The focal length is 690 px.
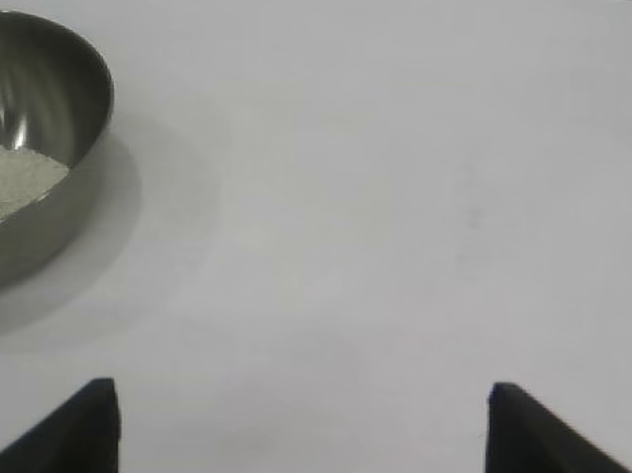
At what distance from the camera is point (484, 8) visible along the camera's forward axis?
62.9cm

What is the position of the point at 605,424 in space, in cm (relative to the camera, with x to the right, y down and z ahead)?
(14.8, 9.6, 35.9)

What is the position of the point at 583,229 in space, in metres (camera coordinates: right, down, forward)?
(0.171, -0.004, 0.450)

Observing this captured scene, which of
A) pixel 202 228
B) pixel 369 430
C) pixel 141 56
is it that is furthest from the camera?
pixel 141 56

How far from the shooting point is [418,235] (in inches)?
17.47

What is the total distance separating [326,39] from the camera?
0.592 m

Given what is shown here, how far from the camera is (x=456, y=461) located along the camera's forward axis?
0.343m

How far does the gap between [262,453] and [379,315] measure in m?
0.106

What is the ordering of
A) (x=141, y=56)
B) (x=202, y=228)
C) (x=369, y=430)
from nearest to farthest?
(x=369, y=430), (x=202, y=228), (x=141, y=56)

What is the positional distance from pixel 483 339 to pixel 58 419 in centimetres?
31.9

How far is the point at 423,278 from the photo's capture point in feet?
1.378

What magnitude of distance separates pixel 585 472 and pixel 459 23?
57.2 cm

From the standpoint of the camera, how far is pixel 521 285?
418 mm

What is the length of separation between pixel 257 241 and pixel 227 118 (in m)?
0.126

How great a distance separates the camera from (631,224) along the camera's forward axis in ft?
1.490

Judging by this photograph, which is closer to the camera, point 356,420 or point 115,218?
point 356,420

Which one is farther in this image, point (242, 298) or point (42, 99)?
point (42, 99)

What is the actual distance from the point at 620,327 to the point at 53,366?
1.036ft

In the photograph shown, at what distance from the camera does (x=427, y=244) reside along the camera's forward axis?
43.9 centimetres

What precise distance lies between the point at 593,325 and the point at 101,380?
274 mm

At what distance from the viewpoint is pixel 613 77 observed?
0.562 metres

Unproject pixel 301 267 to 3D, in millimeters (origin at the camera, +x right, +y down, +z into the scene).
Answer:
(-9, 19, 424)

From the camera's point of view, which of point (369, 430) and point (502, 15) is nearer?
point (369, 430)
